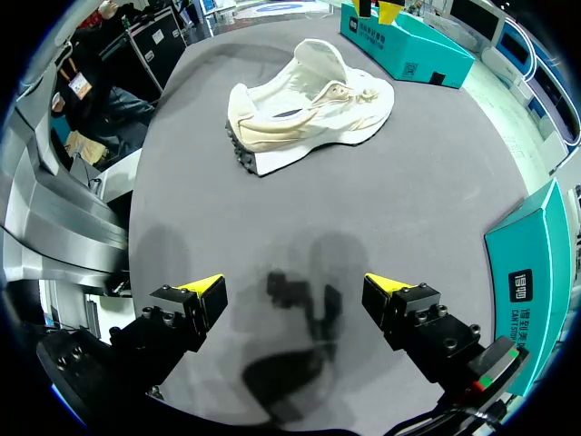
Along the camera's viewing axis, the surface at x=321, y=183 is 10.3 inches out.
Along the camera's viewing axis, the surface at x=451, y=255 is 8.3 inches out.
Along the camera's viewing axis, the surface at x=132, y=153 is 24.0 inches out.
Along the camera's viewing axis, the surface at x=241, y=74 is 14.9 inches out.
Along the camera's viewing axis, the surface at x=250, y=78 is 14.4 inches out.
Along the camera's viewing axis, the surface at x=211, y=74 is 15.6 inches out.
